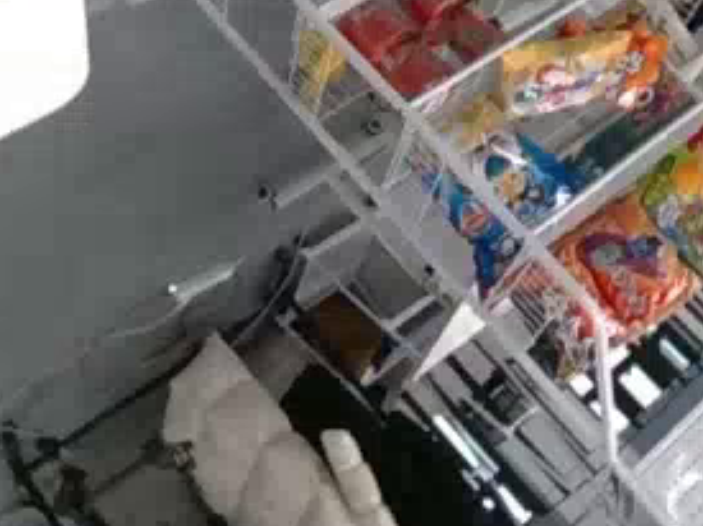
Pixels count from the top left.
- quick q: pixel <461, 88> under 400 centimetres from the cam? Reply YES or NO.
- YES
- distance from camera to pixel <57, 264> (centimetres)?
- 265 centimetres
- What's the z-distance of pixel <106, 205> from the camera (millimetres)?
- 2578 millimetres
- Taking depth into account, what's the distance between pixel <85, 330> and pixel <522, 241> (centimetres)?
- 192 centimetres
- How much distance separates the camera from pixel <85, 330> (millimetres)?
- 3053 millimetres
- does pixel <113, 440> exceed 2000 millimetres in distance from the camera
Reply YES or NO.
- YES
